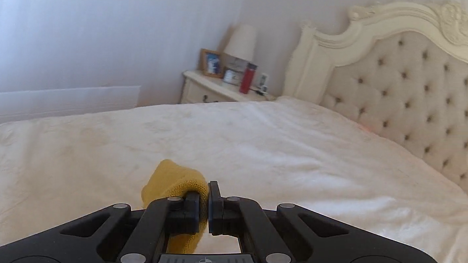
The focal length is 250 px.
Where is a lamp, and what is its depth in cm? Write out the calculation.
Position in the image: (241, 45)
Opposite edges: (223, 51), (253, 56)
Size in pixels = sqrt((253 - 223)^2 + (56 - 51)^2) = 30 px
Real size: about 19.2 cm
Depth = focal length * real size / size in pixels = 250 * 19.2 / 30 = 160.0 cm
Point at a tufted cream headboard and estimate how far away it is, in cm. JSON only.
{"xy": [397, 73], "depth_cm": 96.6}
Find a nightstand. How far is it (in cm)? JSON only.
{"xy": [201, 88], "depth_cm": 148.6}
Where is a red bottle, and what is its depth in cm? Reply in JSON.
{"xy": [250, 69], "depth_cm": 131.2}
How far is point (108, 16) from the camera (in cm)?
101.2
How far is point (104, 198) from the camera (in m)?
0.345
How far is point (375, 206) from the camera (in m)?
0.503
